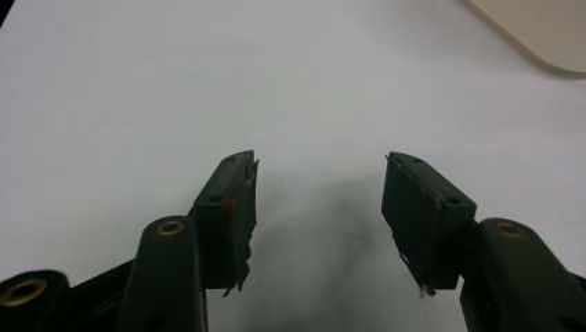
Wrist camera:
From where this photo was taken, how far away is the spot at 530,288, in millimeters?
50
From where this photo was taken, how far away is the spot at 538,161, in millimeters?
133
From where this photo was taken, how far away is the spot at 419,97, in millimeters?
157
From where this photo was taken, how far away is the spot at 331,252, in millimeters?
114
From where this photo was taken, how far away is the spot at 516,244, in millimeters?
60
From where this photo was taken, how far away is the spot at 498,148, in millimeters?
137
